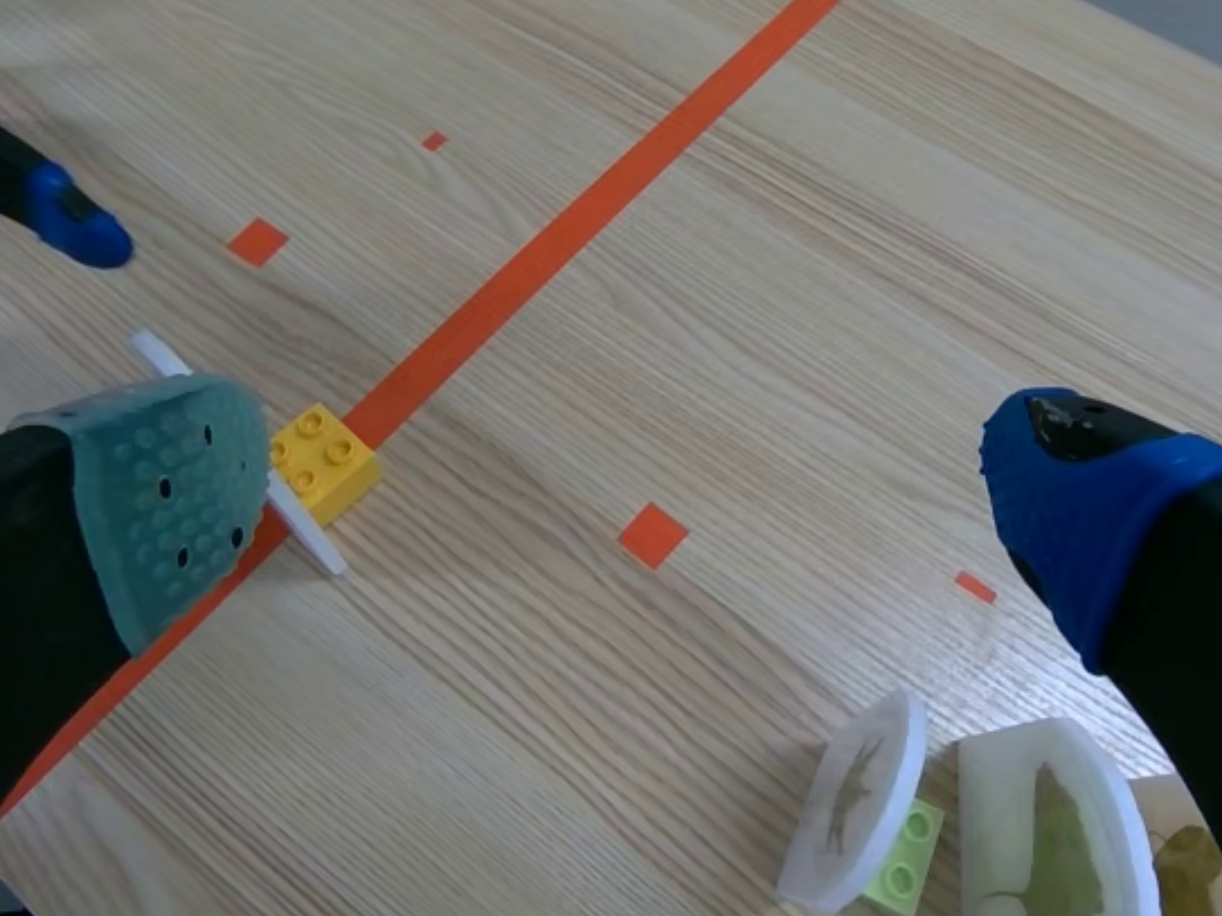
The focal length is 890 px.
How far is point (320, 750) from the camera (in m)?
0.288
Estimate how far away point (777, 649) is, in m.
0.313
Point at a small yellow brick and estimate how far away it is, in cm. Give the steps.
Location: (327, 467)
Endpoints: (293, 423), (355, 500)
Size in pixels = √((355 − 293)² + (500 − 423)²) = 99 px
True size ≈ 3.7 cm
Depth = focal length × true size ÷ size in pixels = 890 × 3.7 ÷ 99 = 33.3 cm
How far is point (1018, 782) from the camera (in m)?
0.251
